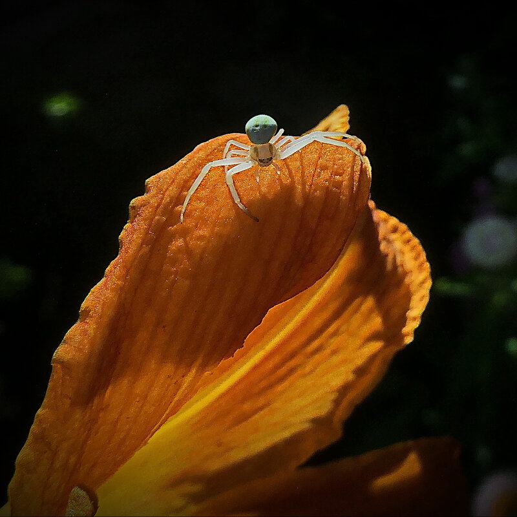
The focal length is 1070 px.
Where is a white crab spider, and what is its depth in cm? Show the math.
Position in the image: (262, 154)
Endpoints: (189, 189), (355, 137)
Apparent size = √((355 − 189)² + (189 − 137)²) = 174 px
Real size ≈ 1.9 cm
Depth = focal length × real size / apparent size = 1070 × 1.9 / 174 = 11.7 cm
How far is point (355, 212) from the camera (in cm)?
11.0
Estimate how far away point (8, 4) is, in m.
0.12
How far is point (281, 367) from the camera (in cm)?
11.0
